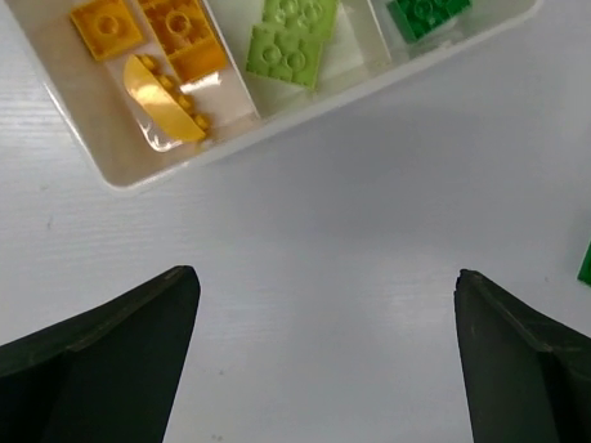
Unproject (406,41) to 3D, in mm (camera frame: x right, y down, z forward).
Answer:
(79, -128, 353)

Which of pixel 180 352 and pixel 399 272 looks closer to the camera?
pixel 180 352

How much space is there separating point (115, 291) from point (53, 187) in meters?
0.09

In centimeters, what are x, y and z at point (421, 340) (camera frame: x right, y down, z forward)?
(10.7, 10.1, 42.0)

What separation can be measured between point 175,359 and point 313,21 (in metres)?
0.26

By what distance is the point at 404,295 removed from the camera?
408mm

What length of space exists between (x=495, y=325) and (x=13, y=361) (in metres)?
0.09

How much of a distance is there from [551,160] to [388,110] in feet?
0.47

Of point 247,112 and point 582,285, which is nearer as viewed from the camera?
point 247,112

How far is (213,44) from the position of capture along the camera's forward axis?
0.31 m

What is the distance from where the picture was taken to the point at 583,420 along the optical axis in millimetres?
61

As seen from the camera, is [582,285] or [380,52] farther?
[582,285]

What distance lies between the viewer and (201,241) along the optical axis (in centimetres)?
38.1

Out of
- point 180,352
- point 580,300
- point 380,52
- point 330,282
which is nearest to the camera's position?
point 180,352

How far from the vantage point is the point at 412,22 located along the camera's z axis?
0.34m

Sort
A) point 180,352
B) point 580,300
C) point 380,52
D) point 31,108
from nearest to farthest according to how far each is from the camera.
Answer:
point 180,352 → point 380,52 → point 31,108 → point 580,300

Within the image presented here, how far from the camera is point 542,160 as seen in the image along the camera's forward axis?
1.287 feet

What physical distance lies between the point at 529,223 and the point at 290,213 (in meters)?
0.20

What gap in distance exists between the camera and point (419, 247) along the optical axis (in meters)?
0.40

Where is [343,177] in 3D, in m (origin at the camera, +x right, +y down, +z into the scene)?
(0.036, -0.033, 0.380)

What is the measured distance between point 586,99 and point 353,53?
0.20 m

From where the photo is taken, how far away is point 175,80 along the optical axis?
336 millimetres

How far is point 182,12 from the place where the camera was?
12.19 inches
